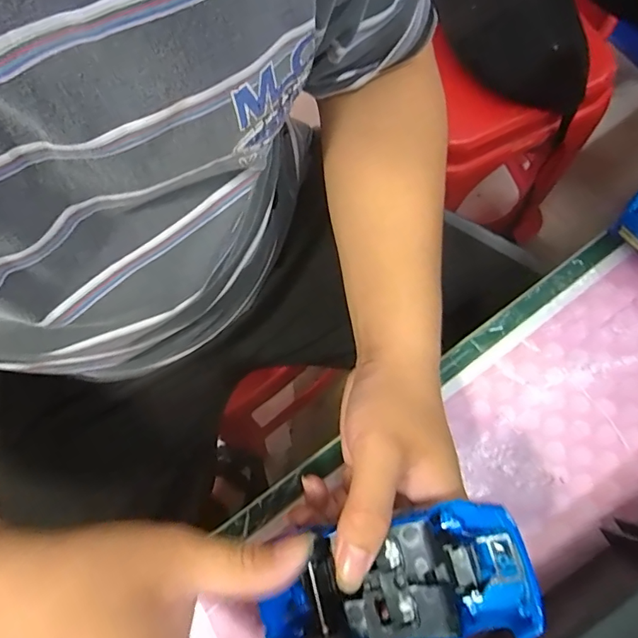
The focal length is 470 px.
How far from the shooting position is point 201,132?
9.22 inches

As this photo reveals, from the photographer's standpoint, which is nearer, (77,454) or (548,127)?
(77,454)

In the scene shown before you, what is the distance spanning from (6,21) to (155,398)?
1.059ft

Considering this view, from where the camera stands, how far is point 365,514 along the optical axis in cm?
22.2

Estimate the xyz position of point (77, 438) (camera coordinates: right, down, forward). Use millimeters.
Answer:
(-211, 103, 414)

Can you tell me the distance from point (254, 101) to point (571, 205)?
3.696 feet

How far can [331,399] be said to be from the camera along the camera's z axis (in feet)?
3.289

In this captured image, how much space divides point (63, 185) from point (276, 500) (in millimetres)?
226

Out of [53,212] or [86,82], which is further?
[53,212]

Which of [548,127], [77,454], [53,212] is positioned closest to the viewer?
[53,212]

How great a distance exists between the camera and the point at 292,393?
104.1 centimetres

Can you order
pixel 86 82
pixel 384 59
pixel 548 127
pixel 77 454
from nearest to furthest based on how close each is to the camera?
pixel 86 82 < pixel 384 59 < pixel 77 454 < pixel 548 127

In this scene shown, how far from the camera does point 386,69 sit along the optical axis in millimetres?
311

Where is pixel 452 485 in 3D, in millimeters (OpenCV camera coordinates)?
(69, 86, 253)

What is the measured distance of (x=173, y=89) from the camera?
0.674ft

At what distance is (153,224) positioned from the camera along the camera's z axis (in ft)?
0.946

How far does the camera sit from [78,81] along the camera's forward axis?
0.182 meters

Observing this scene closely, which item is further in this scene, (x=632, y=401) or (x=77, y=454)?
(x=77, y=454)

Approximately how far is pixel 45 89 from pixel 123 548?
187mm

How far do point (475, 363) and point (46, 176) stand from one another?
281 mm

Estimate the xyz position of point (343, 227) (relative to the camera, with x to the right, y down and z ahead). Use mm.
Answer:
(18, -67, 342)

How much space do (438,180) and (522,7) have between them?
0.440m

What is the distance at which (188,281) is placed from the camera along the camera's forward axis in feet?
1.030
